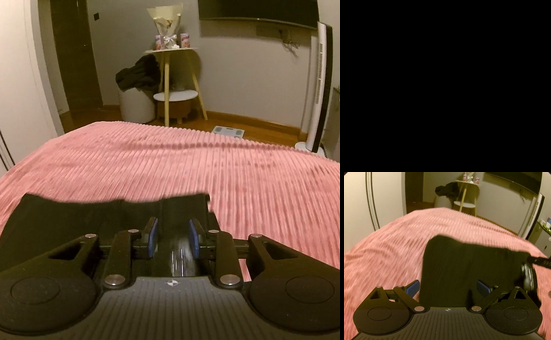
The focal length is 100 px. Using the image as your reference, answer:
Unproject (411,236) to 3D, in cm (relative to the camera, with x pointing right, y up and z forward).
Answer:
(-12.6, 7.2, 31.3)

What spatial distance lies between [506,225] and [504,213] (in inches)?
9.07

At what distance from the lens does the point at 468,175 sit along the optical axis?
3.578ft

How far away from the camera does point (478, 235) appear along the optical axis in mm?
352

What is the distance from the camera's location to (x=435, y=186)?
1814 millimetres

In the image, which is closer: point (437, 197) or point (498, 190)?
point (498, 190)

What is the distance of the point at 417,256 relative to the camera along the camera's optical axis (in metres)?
0.263

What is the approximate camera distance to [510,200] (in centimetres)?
121.1

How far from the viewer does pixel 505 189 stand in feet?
3.748

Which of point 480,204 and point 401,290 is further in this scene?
point 480,204

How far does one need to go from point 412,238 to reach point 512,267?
12.32 inches

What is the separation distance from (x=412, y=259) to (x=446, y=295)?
0.147 meters

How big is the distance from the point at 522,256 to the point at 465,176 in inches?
58.91

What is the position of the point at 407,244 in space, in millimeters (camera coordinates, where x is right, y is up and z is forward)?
(-129, 42, 286)

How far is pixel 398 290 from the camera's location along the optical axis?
0.082m

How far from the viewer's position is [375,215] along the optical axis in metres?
0.824

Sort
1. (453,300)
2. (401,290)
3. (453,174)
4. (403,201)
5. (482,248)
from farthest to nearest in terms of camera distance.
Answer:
(453,174), (403,201), (482,248), (453,300), (401,290)

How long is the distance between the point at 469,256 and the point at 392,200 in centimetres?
127.9

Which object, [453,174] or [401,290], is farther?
[453,174]

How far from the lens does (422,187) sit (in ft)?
6.497

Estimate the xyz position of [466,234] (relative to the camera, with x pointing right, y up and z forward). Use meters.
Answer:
(0.069, 0.082, 0.346)

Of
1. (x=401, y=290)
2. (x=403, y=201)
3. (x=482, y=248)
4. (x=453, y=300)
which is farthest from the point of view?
(x=403, y=201)

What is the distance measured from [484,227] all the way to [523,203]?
1550 mm
